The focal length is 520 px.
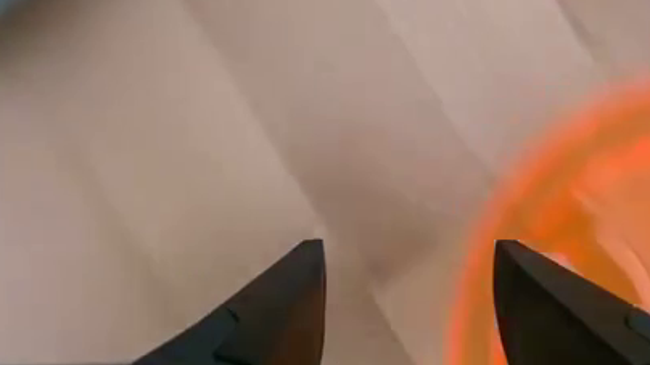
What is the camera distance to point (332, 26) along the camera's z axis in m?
0.163

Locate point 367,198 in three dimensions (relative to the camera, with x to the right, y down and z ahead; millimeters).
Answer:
(14, 5, 163)

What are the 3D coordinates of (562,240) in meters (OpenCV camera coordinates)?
(0.076, 0.019, 0.162)

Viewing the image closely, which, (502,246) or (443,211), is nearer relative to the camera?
(502,246)

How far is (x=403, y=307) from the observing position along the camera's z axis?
6.42 inches

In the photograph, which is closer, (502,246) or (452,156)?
(502,246)

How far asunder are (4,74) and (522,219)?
0.164 metres

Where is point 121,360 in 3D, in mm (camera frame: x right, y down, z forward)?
(-62, 54, 164)

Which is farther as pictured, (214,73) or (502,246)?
(214,73)

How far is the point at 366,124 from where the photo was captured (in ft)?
0.535

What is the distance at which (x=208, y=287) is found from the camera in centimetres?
16.4

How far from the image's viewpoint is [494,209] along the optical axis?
163mm

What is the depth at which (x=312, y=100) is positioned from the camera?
163mm

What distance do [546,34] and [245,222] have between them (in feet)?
0.369

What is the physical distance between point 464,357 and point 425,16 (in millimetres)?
109

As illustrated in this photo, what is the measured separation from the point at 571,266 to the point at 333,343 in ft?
0.262

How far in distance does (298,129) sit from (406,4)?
0.052m

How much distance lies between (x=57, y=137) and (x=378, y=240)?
0.102 meters

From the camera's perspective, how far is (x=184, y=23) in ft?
0.533

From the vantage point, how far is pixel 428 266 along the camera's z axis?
6.42 inches

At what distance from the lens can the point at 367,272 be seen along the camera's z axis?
16.3 centimetres
